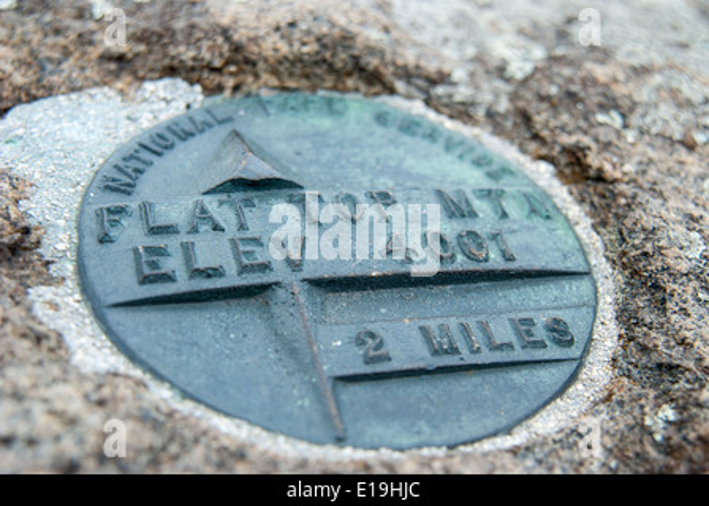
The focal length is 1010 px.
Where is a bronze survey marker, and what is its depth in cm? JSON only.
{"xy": [336, 307], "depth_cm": 17.2}
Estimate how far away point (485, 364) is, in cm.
16.8
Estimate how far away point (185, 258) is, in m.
0.170
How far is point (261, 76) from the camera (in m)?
0.209
